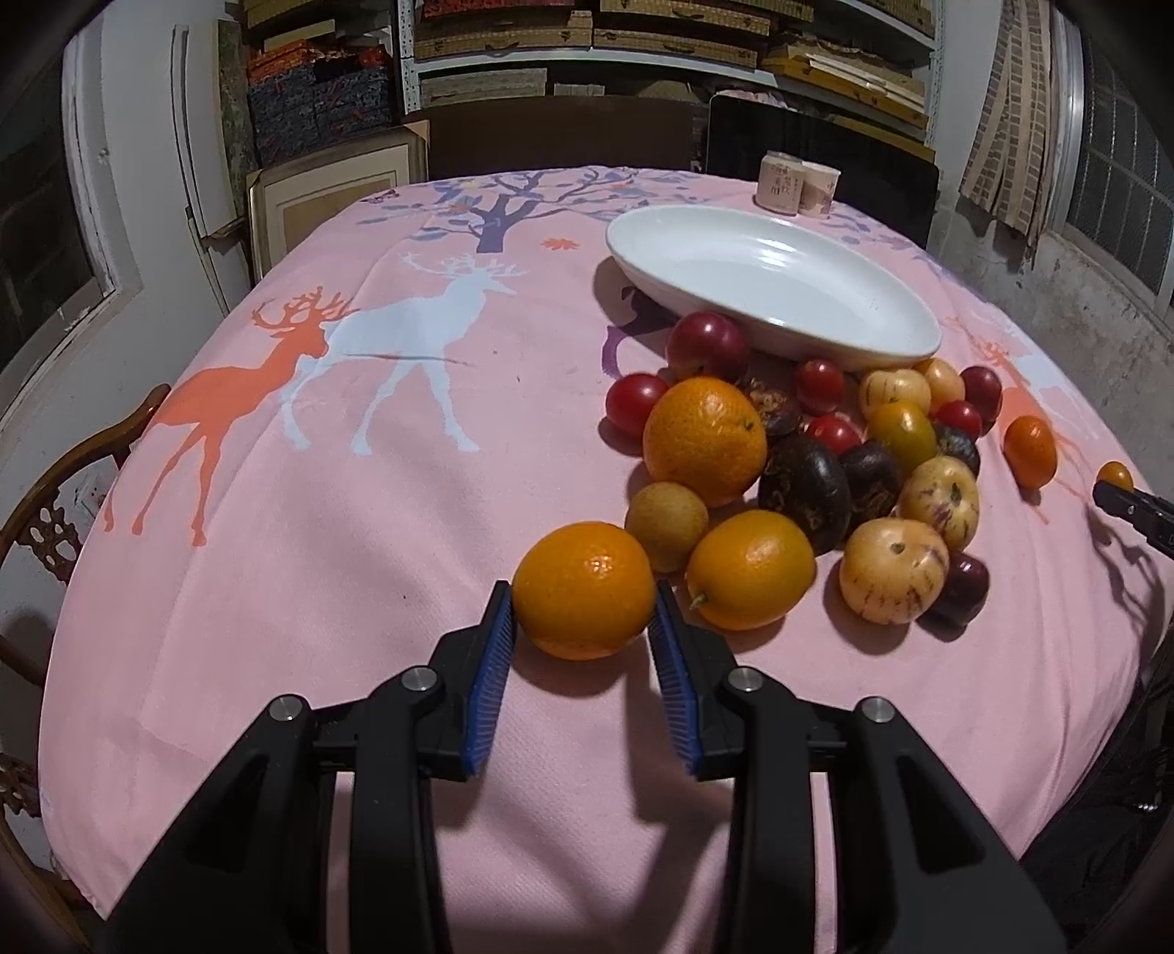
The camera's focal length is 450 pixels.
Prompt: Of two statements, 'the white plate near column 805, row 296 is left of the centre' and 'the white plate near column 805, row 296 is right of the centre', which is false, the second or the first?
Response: the first

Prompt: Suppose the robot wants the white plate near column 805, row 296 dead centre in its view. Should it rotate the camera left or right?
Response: right

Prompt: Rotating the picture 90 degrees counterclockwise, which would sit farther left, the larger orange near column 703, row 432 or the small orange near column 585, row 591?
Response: the larger orange

